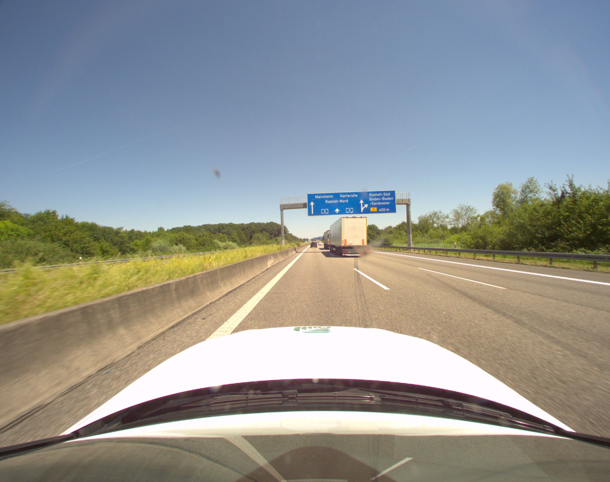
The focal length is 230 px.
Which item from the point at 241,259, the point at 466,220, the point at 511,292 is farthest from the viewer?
the point at 466,220

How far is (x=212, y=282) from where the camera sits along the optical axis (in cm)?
632

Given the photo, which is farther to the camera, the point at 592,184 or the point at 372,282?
the point at 592,184

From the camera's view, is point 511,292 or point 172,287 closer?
point 172,287

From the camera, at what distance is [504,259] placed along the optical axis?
54.6 feet

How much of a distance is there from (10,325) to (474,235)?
3160 centimetres

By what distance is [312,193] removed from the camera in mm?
34838

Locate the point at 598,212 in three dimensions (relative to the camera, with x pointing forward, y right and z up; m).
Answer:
(14.93, 18.91, 1.78)

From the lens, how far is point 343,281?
897 cm

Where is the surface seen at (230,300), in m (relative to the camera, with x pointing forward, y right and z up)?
(6.11, -2.11, -1.60)

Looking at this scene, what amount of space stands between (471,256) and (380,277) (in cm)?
1459

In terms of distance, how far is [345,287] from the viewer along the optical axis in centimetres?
761

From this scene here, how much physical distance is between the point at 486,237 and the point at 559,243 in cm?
852

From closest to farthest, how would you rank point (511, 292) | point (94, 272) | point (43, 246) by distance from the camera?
point (94, 272) → point (511, 292) → point (43, 246)

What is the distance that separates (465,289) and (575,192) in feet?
56.5

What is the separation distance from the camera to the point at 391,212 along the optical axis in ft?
113

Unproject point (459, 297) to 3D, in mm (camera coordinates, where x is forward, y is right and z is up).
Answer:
(6157, 4057, -1528)

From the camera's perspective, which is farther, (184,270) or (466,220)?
(466,220)

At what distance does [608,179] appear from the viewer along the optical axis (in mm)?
14798

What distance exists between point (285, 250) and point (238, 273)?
14.9m

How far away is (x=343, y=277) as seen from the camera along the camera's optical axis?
9.92 meters

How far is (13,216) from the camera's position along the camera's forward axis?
4282 centimetres

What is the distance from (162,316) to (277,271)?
26.6ft
